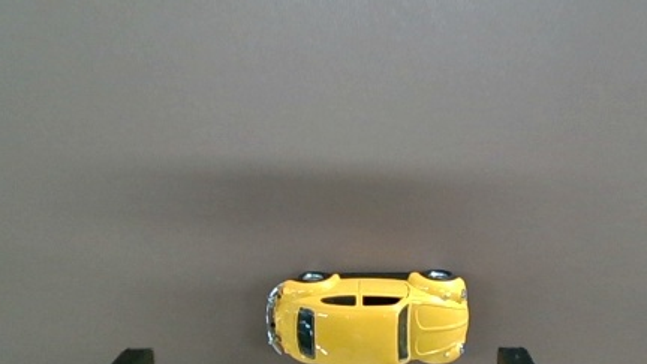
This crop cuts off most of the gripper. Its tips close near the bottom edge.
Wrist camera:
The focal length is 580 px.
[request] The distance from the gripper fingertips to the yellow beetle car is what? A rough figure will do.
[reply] I'd put it at 13cm.
